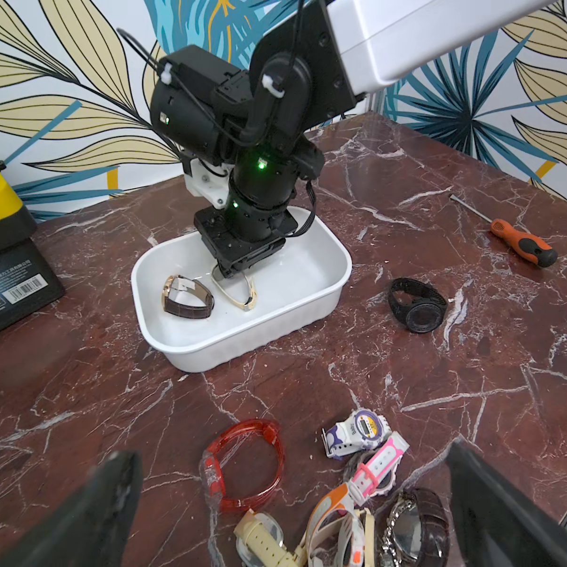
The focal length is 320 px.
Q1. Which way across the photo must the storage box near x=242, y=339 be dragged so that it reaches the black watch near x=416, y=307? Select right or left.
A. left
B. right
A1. B. right

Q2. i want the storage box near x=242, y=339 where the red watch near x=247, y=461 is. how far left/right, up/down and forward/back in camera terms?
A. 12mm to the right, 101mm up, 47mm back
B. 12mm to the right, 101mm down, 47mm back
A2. B. 12mm to the right, 101mm down, 47mm back

